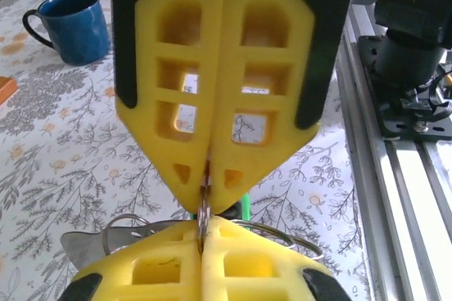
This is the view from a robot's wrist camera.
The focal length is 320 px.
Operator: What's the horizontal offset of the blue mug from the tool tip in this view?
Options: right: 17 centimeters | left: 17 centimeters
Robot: left: 17 centimeters
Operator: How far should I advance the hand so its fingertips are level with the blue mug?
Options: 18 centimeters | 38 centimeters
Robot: 38 centimeters
